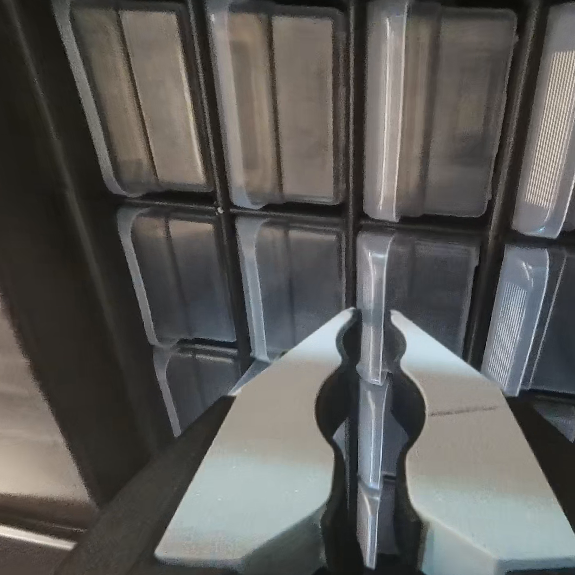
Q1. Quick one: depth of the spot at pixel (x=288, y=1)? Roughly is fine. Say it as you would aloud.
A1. Thirteen centimetres

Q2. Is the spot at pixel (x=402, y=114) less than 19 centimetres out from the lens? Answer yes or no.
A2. Yes

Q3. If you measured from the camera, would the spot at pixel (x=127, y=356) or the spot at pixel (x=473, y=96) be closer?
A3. The spot at pixel (x=473, y=96)

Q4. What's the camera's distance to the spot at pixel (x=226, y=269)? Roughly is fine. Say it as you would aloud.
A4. Seventeen centimetres

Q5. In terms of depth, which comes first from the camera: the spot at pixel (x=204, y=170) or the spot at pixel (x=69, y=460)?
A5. The spot at pixel (x=204, y=170)

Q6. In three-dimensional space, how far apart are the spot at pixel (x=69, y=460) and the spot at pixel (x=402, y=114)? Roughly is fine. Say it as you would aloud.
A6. Eighteen centimetres

